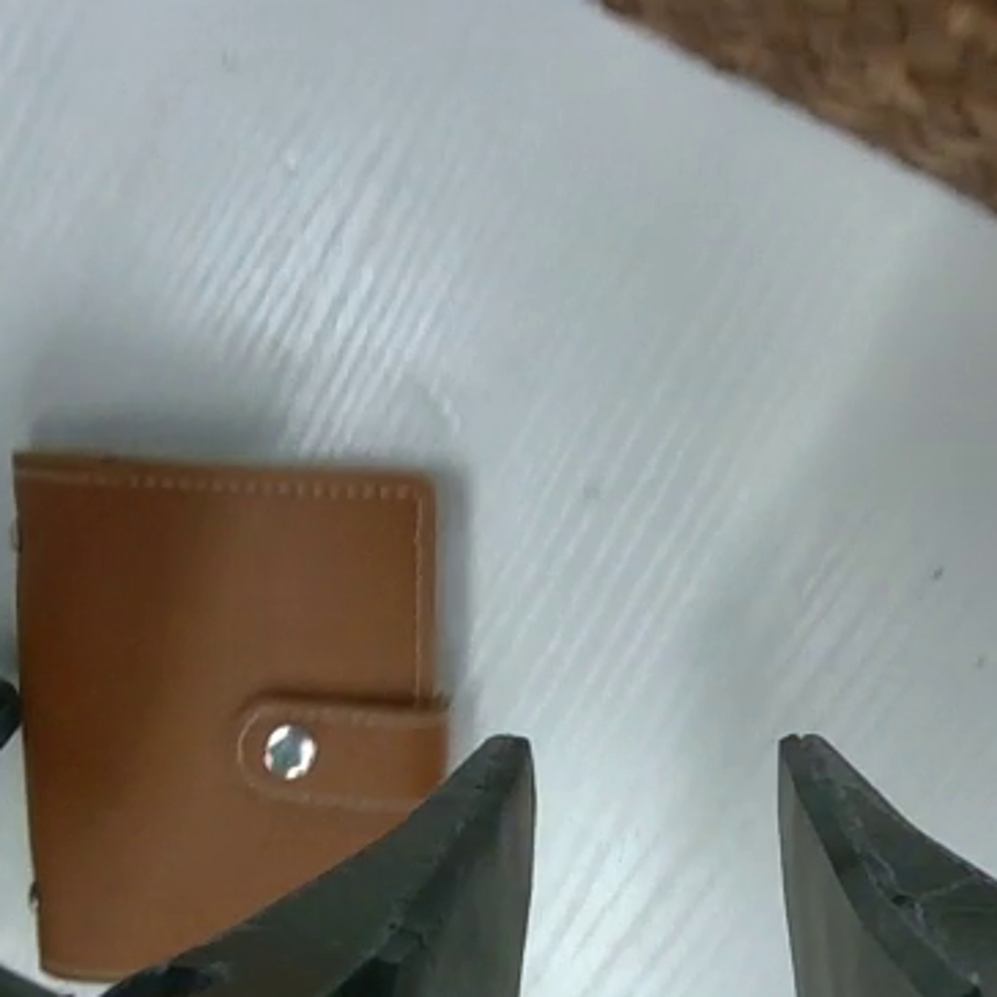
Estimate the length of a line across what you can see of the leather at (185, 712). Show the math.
Actual size: about 8.1 cm
Edges: (26, 717), (442, 704)
Apparent size = sqrt((442 - 26)^2 + (717 - 704)^2) = 416 px
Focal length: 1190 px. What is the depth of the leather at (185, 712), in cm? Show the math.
Depth = focal length * actual size / apparent size = 1190 * 8.1 / 416 = 23.2 cm
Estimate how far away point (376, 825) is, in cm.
23.0
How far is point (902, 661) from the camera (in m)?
0.24
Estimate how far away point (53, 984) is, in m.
0.25
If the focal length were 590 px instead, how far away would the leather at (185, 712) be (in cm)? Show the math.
Depth = focal length * actual size / apparent size = 590 * 8.1 / 416 = 11.5 cm
